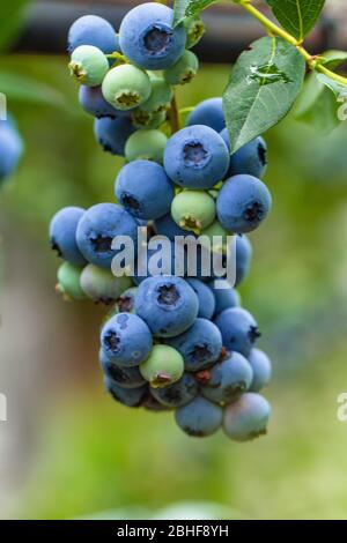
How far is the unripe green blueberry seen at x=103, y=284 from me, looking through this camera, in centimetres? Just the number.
35.8

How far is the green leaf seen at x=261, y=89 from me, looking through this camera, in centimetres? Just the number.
32.5

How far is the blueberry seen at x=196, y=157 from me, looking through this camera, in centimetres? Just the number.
32.8

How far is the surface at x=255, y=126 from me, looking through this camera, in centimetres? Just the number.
32.0

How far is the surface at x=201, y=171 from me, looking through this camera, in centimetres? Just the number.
33.1

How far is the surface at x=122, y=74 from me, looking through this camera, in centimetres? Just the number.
33.1

